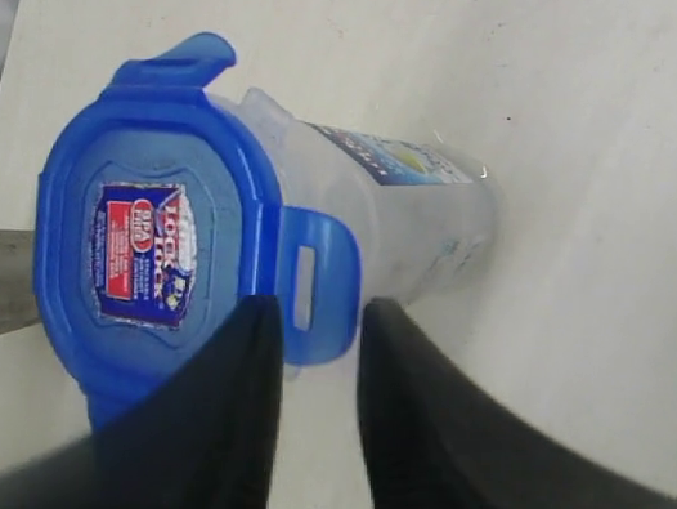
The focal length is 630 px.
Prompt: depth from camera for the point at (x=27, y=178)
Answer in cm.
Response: 49.7

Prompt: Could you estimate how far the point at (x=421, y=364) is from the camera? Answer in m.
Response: 0.096

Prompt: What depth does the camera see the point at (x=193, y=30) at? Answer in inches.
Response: 15.3

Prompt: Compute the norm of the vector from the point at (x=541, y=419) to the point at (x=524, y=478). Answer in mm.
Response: 241

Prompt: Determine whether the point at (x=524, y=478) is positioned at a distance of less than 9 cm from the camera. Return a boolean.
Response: True

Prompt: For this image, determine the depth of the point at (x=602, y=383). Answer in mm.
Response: 276

